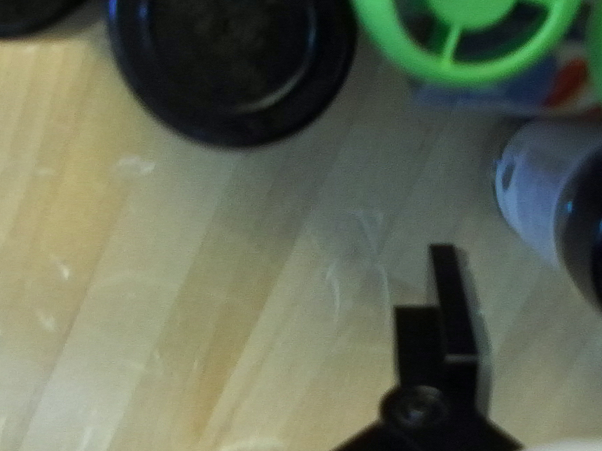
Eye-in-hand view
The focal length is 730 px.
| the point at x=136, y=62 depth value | 0.136 metres |
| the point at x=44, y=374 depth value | 0.268 metres |
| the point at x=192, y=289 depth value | 0.260 metres |
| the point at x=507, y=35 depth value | 0.100 metres |
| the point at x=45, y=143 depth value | 0.250 metres |
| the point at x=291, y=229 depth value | 0.255 metres |
